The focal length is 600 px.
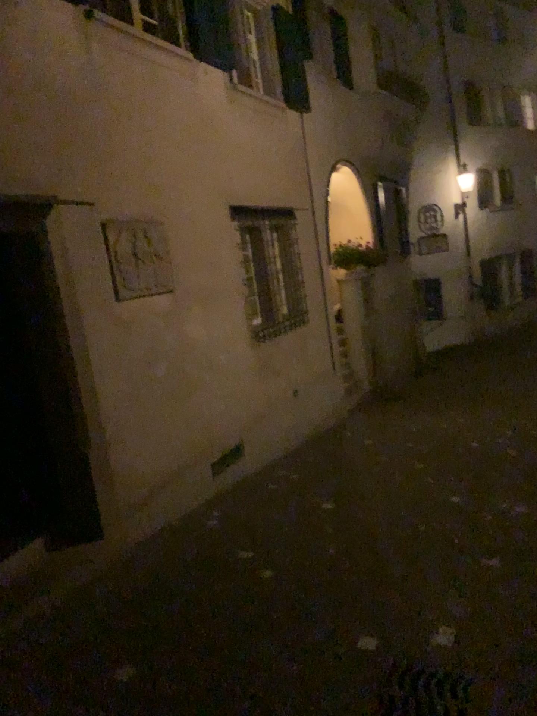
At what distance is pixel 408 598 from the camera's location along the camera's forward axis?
10.9 ft

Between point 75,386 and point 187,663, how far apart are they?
1.97 meters

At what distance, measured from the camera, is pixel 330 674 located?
8.82 ft

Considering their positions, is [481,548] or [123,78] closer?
[481,548]

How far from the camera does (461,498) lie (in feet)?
15.9

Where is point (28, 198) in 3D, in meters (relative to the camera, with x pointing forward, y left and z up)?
(3.74, 1.49, 0.95)

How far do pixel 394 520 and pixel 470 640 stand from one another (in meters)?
1.65

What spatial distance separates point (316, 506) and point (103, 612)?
2.03 metres

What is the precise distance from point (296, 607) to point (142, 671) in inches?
35.6

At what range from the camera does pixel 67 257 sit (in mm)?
4027

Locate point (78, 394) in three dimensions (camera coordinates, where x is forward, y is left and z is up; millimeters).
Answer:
(4074, 1284, -301)

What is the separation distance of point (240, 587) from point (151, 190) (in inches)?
124

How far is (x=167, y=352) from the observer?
196 inches

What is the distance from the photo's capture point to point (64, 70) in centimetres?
413

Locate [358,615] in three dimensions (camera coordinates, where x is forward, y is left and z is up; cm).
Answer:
(318, -48, -141)

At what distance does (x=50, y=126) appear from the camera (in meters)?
3.96

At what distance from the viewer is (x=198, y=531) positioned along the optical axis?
456 centimetres

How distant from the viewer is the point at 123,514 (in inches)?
176

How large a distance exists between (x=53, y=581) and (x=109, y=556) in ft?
1.47
